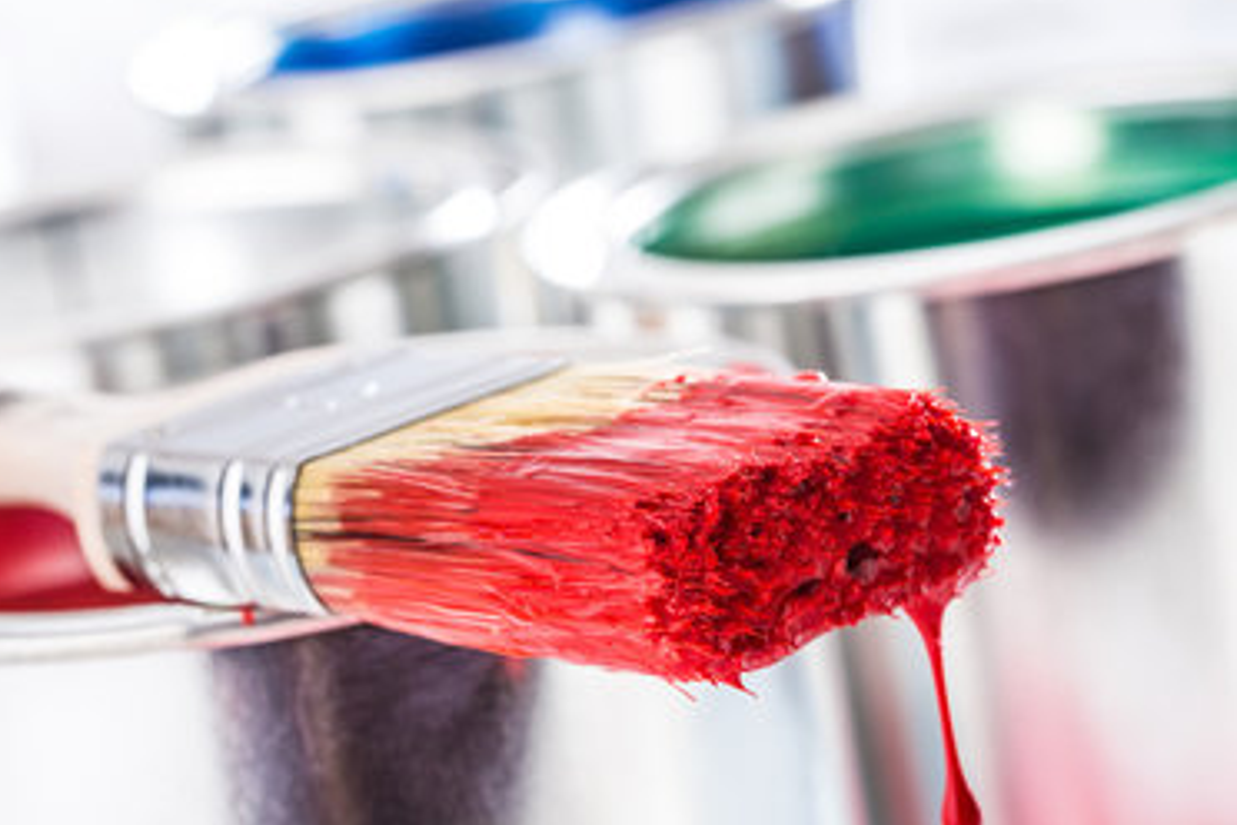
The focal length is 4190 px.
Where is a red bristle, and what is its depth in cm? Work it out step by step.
Position in the image: (670, 527)
Edges: (317, 573), (995, 487)
Span in the image = √((995 - 317)² + (573 - 487)²) = 683 px
Physical span ≈ 6.2 cm
Distance from the camera = focal length × physical span / span in the image = 4190 × 6.2 / 683 = 38.0 cm
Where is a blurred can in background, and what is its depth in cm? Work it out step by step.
Position in the image: (537, 58)
Edges: (131, 84), (849, 31)
Span in the image = √((849 - 131)² + (84 - 31)²) = 720 px
Physical span ≈ 10.3 cm
Distance from the camera = focal length × physical span / span in the image = 4190 × 10.3 / 720 = 59.9 cm
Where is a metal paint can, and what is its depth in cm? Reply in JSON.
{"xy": [174, 267], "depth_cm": 57.5}
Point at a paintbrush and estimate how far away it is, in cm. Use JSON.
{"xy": [380, 484], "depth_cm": 39.0}
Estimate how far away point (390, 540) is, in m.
0.387
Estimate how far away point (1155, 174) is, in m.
0.514
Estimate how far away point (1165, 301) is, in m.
0.440
